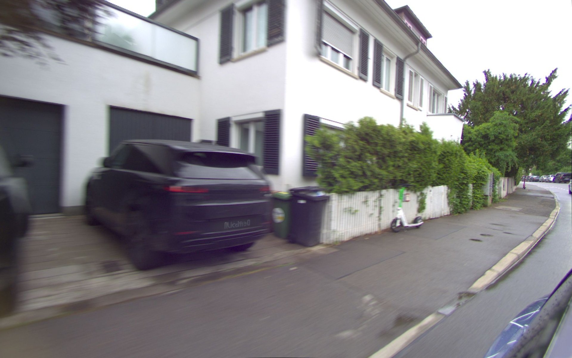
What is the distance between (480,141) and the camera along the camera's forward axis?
700 inches

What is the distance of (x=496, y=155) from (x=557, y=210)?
5.90 metres

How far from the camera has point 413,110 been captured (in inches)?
516

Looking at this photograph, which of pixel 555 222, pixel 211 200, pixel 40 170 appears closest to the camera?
pixel 211 200

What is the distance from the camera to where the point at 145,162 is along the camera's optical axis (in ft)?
14.3

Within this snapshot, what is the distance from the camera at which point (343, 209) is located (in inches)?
242

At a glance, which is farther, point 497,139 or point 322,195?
point 497,139

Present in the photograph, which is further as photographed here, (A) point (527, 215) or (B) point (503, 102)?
(B) point (503, 102)

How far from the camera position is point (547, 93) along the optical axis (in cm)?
2319

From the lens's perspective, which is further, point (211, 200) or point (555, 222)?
point (555, 222)

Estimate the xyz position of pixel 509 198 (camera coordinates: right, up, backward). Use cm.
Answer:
(1281, -126, -1669)

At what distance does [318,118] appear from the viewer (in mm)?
7665

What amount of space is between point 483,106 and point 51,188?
24.9 metres

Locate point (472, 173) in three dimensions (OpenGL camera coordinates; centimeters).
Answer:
(698, 9, -1083)

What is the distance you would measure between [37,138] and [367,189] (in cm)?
759

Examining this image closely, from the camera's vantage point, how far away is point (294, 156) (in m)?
7.23

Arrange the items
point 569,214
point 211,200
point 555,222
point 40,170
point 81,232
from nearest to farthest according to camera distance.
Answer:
point 211,200 < point 81,232 < point 40,170 < point 555,222 < point 569,214

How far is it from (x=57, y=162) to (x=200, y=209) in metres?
5.51

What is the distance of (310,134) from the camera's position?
265 inches

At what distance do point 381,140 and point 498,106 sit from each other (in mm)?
20056

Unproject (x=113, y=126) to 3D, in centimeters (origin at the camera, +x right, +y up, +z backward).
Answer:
(-431, 120, -757)

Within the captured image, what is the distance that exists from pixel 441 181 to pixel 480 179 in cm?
324

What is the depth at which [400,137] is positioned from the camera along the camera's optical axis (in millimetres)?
7321
